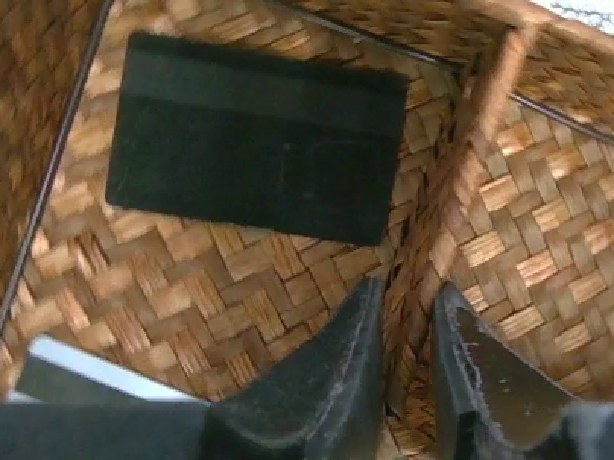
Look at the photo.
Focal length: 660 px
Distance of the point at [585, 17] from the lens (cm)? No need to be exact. 20 cm.
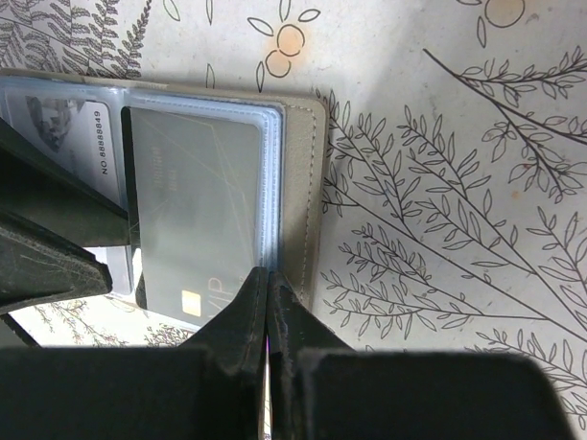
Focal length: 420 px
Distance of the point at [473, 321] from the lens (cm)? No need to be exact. 13 cm.
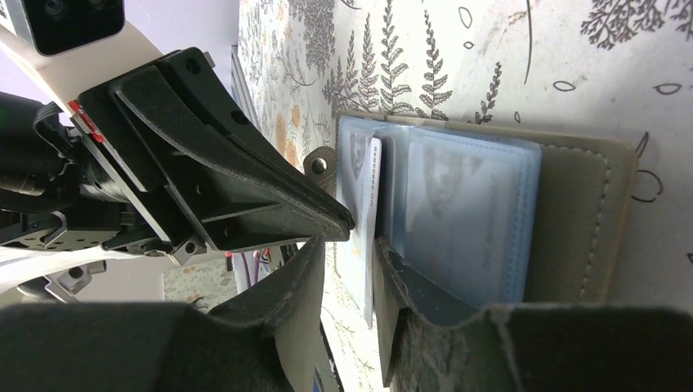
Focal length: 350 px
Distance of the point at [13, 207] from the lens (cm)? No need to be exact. 22 cm.
